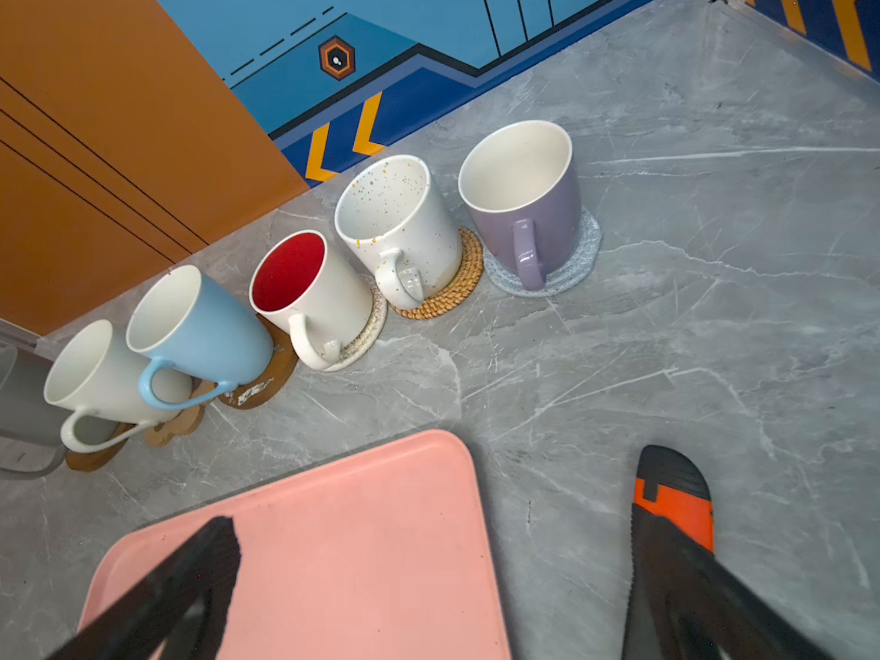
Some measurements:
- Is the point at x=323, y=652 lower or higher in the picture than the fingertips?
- lower
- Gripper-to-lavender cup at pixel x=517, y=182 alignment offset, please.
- right: 67 mm / up: 26 mm
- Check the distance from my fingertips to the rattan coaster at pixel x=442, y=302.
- 283 mm
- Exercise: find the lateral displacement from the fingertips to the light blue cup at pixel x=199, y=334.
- left: 205 mm
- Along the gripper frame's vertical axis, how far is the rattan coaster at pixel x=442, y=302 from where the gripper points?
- down: 74 mm
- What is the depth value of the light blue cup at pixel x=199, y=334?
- 340 mm
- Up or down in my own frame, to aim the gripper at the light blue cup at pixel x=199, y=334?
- down
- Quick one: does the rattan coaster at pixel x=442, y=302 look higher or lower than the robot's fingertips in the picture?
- higher
